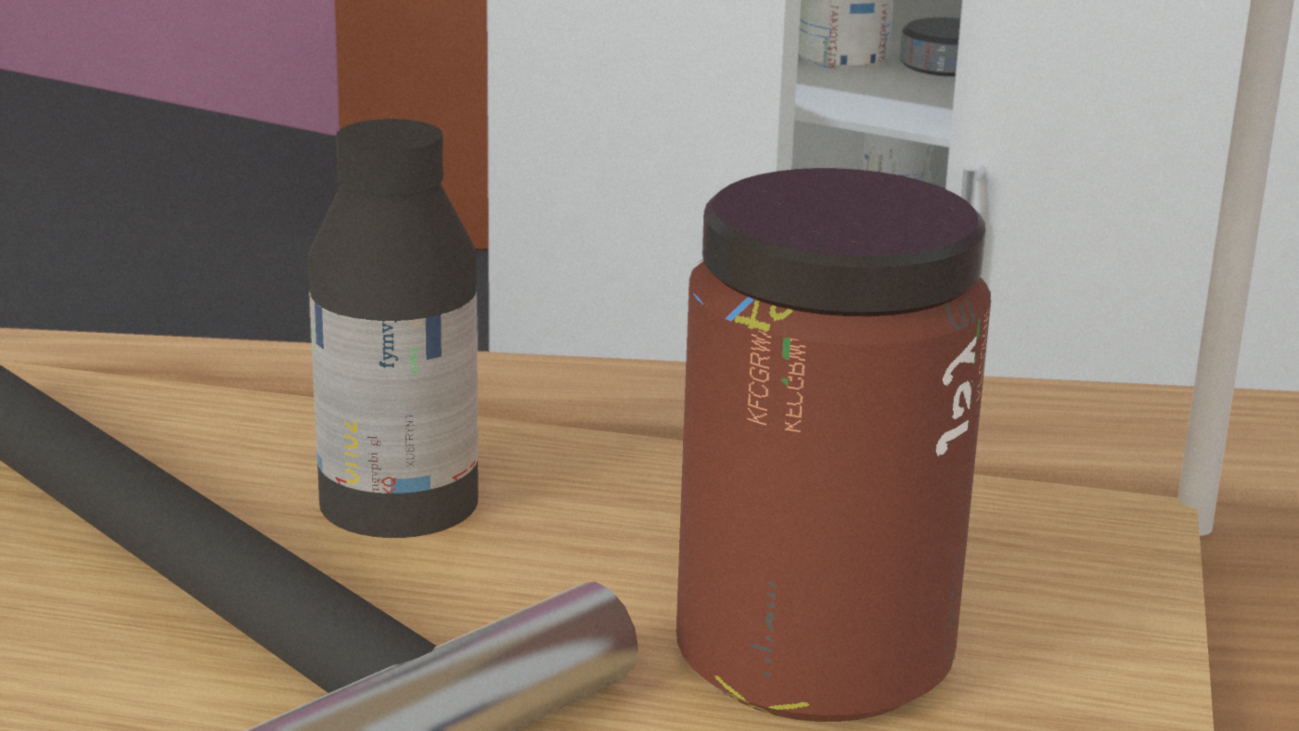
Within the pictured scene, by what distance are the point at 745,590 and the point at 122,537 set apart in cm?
18.5

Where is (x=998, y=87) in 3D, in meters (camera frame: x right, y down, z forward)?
(0.275, -0.219, 1.605)

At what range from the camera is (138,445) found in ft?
2.150

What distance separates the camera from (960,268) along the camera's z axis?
0.480 m

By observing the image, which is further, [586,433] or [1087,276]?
[1087,276]

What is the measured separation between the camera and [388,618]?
51.5 centimetres

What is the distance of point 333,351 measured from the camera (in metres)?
0.585

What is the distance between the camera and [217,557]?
0.544 metres

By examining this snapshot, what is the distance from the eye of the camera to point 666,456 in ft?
2.159

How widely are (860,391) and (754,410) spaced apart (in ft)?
0.087

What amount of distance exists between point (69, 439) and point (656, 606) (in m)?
0.182

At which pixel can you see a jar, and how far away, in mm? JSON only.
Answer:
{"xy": [829, 440], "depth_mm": 482}

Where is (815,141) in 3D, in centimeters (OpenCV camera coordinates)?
(16.4, -22.2, 202.5)

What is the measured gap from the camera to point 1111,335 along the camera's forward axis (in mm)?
1632

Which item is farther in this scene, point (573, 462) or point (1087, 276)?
point (1087, 276)

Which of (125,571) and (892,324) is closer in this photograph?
(892,324)

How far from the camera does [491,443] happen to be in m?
0.663

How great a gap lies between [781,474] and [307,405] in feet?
0.809
